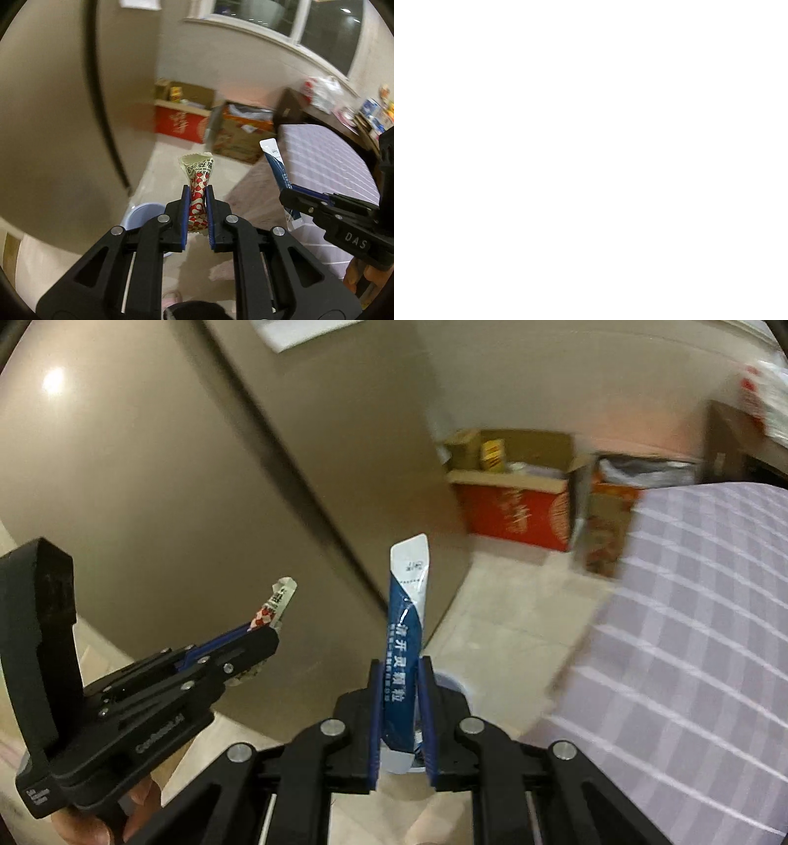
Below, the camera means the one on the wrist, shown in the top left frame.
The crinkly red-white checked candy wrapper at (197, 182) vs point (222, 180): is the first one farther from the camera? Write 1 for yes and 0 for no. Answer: 0
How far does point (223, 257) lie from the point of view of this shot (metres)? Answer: ~0.696 metres
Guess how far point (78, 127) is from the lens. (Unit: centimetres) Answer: ~31.3 centimetres
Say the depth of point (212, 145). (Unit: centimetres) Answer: ~127.6 centimetres
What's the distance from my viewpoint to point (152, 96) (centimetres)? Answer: ~80.3 centimetres
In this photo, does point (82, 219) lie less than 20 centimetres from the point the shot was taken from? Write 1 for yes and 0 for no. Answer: 0
